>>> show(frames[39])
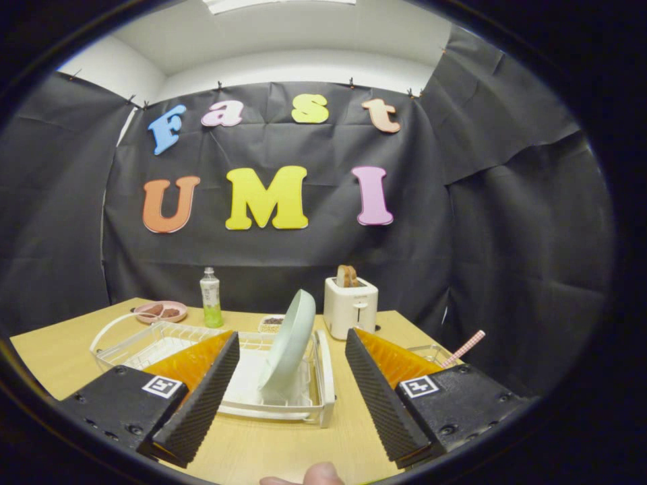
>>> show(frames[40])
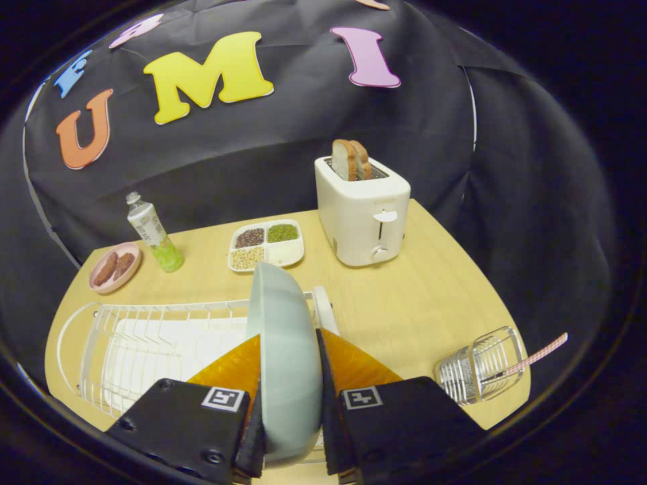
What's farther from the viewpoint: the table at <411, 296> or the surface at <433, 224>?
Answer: the surface at <433, 224>
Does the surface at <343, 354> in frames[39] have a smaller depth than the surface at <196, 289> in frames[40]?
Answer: no
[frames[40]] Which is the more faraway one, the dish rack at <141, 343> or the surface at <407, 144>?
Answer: the surface at <407, 144>
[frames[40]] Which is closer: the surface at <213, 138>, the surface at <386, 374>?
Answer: the surface at <386, 374>
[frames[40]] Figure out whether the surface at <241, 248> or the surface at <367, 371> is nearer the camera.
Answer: the surface at <367, 371>
